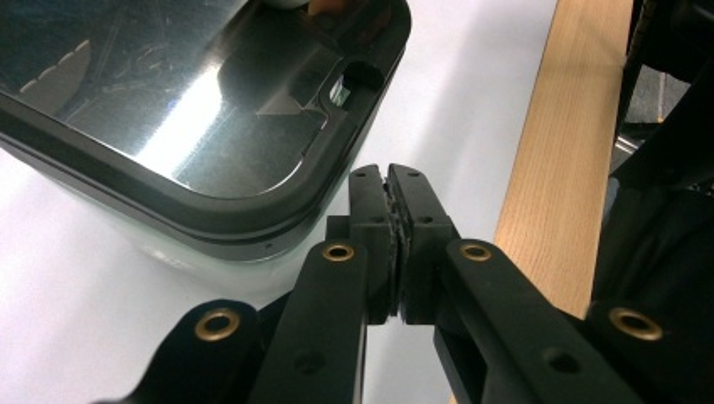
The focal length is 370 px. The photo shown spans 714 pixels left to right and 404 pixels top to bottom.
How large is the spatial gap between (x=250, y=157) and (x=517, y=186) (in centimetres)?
16.6

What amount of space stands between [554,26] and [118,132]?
28.7cm

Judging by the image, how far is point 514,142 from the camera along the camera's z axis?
194mm

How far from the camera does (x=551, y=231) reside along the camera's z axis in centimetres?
18.8

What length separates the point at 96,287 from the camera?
12.6 centimetres

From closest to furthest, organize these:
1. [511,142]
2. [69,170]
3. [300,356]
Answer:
[300,356] < [69,170] < [511,142]

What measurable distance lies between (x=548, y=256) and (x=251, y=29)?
17.1 centimetres

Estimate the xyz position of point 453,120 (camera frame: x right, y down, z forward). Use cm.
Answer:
(5.0, -4.3, 19.1)

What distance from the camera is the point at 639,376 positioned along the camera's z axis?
3.9 centimetres

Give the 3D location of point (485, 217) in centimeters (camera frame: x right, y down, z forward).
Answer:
(6.0, 0.7, 17.1)

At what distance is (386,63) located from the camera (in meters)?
0.081

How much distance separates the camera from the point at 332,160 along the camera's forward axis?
0.228ft

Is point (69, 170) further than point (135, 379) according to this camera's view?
No

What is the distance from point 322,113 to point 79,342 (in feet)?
0.377

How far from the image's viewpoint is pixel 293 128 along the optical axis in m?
0.069

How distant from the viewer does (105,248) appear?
131mm

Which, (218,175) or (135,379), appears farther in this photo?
(135,379)

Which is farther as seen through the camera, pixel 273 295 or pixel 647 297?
pixel 647 297

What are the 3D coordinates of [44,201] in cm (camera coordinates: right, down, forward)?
(-11.5, 0.0, 13.3)

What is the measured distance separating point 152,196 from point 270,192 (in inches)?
0.75

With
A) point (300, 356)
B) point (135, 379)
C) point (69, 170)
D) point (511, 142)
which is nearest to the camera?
point (300, 356)

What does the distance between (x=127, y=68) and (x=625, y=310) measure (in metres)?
0.088

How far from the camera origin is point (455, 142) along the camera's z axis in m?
0.185
